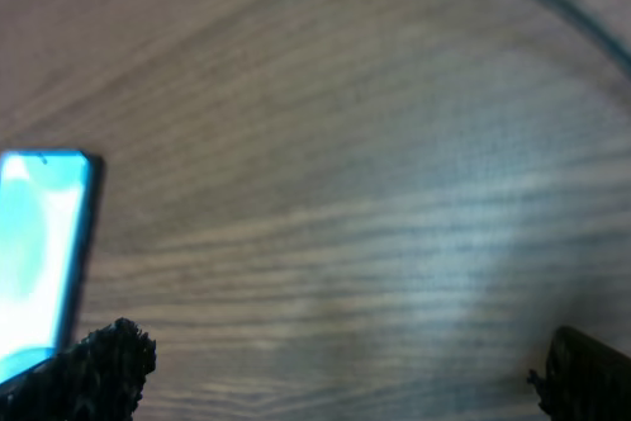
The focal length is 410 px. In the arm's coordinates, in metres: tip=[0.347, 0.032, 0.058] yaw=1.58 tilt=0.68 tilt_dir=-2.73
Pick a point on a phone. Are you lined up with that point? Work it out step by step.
Phone: pixel (22, 293)
Spot straight below the gripper: (403, 316)
Gap right in the picture ≈ -0.205 m
Gap up in the picture ≈ 0.004 m
Picture right, in the arm's axes = (cos(yaw), sin(yaw)) = (cos(1.58), sin(1.58)) = (-0.009, 1.000)
Picture up, in the arm's axes = (-sin(yaw), cos(yaw)) = (-1.000, -0.009)
Move = gap right * picture right + gap up * picture up = -0.205 * (-0.009, 1.000) + 0.004 * (-1.000, -0.009) = (-0.002, -0.205) m
New position = tip + move = (0.347, 0.032) + (-0.002, -0.205) = (0.345, -0.173) m
Distance to move = sqrt((-0.002)^2 + (-0.205)^2) = 0.205 m
Lined up (within 0.02 m)? 0.205 >= 0.02, so no
